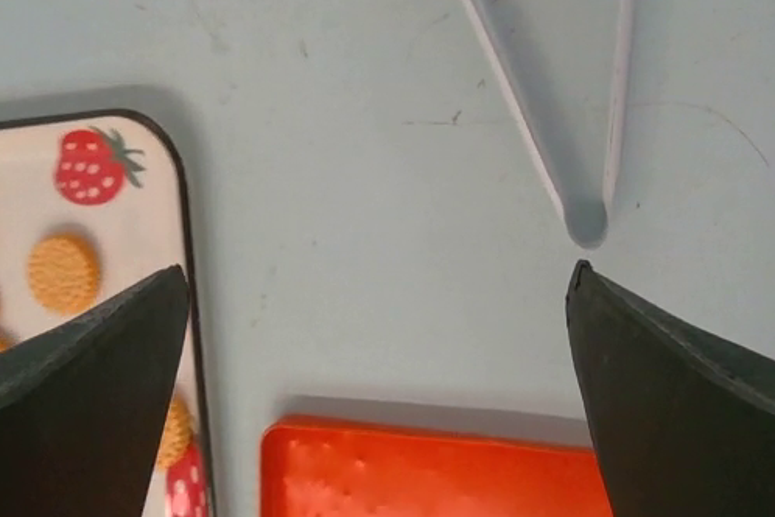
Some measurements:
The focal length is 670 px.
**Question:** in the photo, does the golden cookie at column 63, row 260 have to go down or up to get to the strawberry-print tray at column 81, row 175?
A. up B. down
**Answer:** A

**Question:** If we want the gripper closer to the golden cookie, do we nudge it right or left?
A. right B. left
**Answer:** B

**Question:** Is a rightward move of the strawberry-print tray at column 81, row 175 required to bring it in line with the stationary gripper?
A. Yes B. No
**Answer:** A

